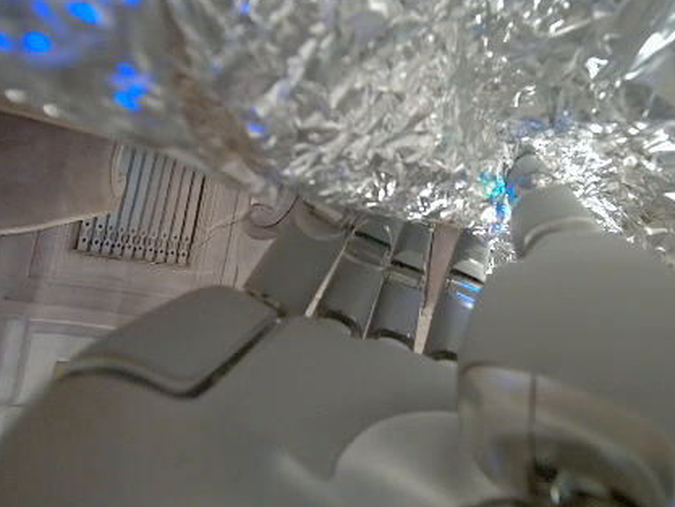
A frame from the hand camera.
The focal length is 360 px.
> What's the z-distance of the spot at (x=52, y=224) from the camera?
Roughly 0.505 m from the viewpoint.
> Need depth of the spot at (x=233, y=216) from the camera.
Close to 0.503 m.
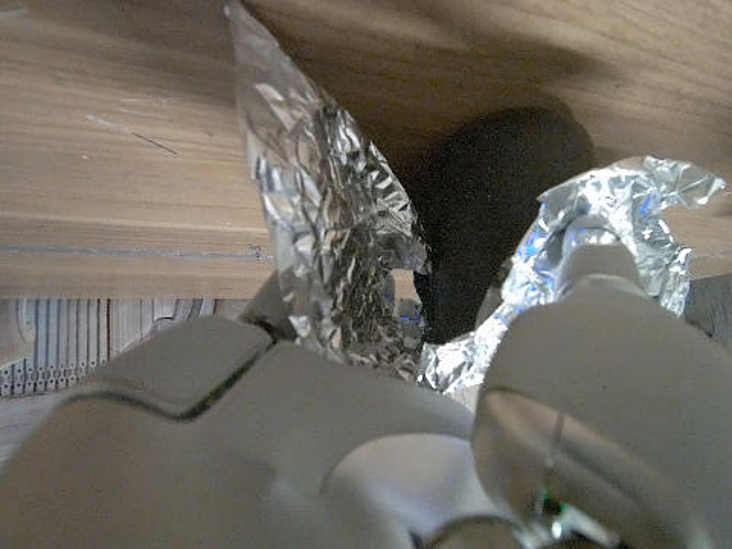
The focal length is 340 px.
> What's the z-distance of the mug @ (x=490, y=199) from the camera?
Roughly 0.141 m from the viewpoint.
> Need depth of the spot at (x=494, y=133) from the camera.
Close to 0.150 m.
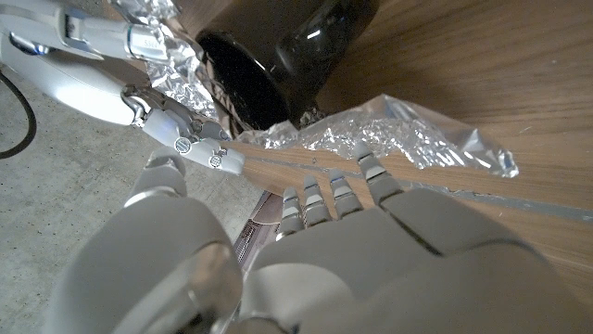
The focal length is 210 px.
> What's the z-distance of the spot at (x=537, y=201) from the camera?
Roughly 0.209 m from the viewpoint.
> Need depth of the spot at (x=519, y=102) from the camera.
Close to 0.155 m.
